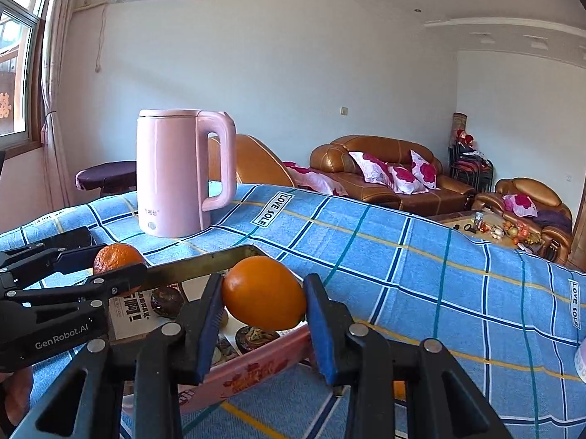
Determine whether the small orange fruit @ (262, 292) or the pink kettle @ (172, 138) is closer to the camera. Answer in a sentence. Of the pink kettle @ (172, 138) and the small orange fruit @ (262, 292), the one nearer the lens is the small orange fruit.
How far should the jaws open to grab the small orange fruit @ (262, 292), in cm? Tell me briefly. The small orange fruit @ (262, 292) has a width of 3.9 centimetres.
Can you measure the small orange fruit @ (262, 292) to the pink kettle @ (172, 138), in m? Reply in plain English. Straight-line distance, the small orange fruit @ (262, 292) to the pink kettle @ (172, 138): 0.340 metres.
